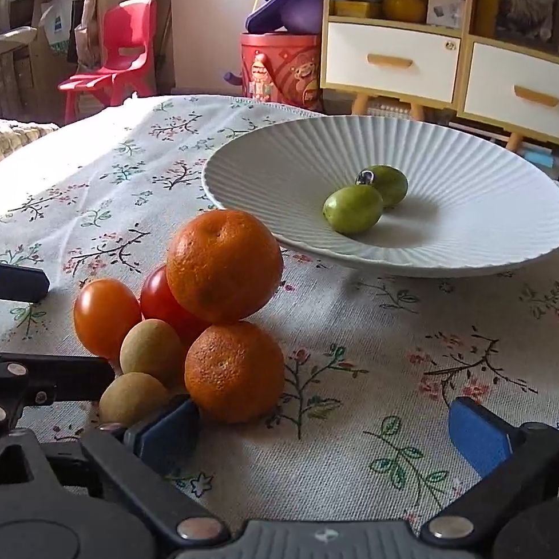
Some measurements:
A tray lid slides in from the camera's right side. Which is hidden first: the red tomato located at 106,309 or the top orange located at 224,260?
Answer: The top orange
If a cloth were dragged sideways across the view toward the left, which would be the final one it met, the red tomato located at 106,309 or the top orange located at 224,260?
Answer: The red tomato
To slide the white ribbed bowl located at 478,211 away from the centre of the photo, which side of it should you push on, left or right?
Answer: Left
